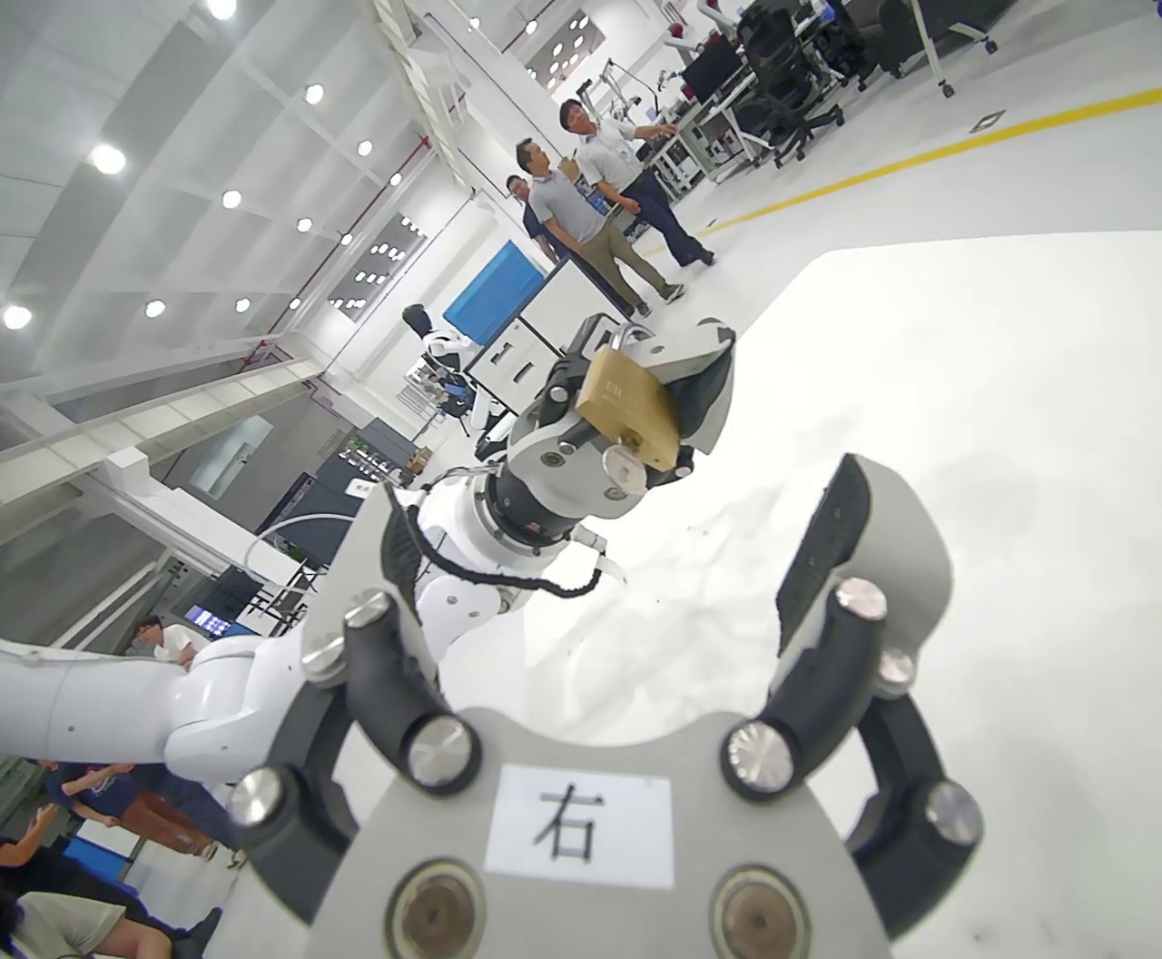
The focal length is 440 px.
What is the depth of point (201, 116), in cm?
289.8
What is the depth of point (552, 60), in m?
5.193
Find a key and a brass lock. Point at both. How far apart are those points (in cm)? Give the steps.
Key: at (625, 469), depth ≈ 20.0 cm
Brass lock: at (628, 400), depth ≈ 16.6 cm
Gap in the image plane ≈ 2.7 cm
Depth gap = 20.0 − 16.6 = 3.4 cm
Distance = √(gap in the image plane² + depth gap²) = √(2.7² + 3.4²) = 4.3 cm
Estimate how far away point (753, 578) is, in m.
0.318
